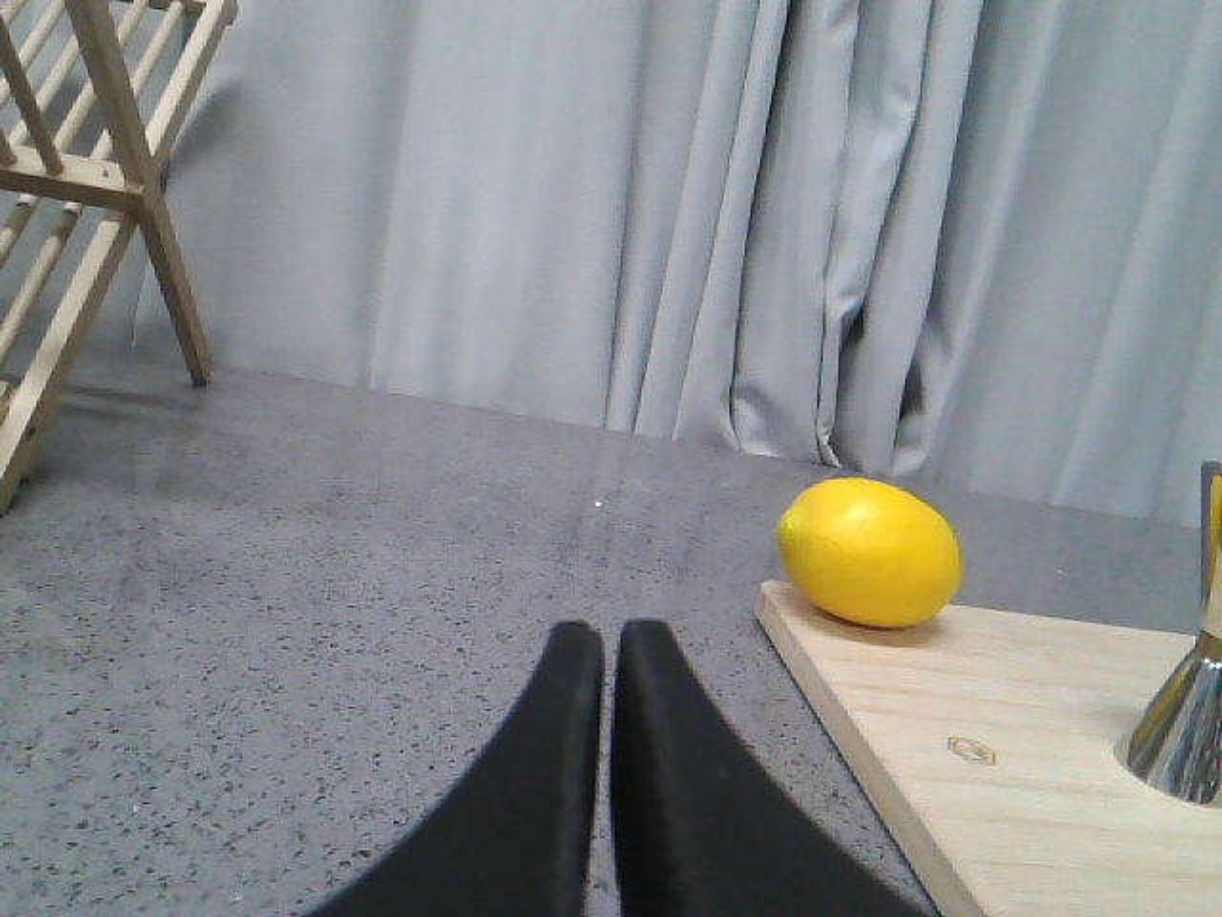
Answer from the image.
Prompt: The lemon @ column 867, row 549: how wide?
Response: 7.9 centimetres

